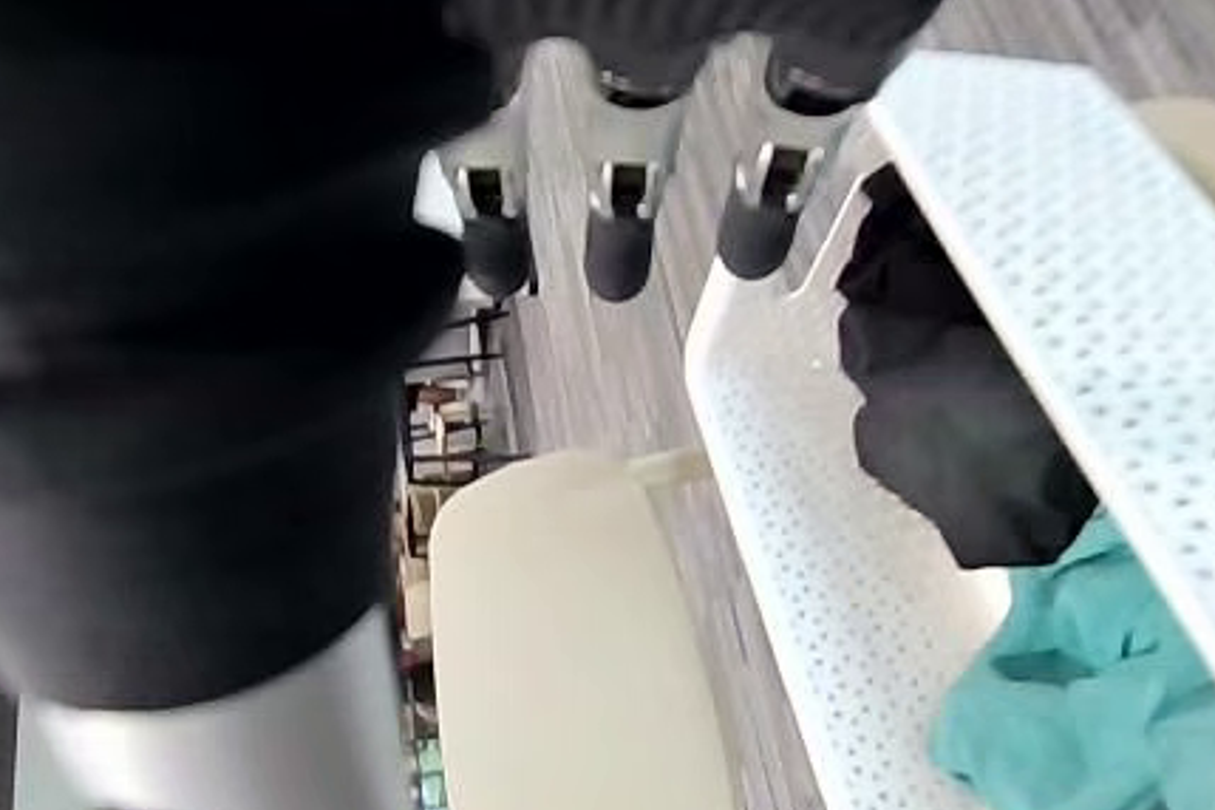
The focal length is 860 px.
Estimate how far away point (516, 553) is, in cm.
63.6
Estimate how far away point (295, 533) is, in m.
0.07
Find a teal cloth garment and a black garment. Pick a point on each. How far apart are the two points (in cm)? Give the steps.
Teal cloth garment: at (1091, 729), depth ~ 32.4 cm
Black garment: at (953, 431), depth ~ 40.0 cm
Offset in the image plane ~ 11.0 cm
Depth offset = 40.0 - 32.4 = 7.6 cm
Total distance = sqrt(offset in the image plane**2 + depth offset**2) = sqrt(11.0**2 + 7.6**2) = 13.4 cm
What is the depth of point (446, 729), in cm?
62.3
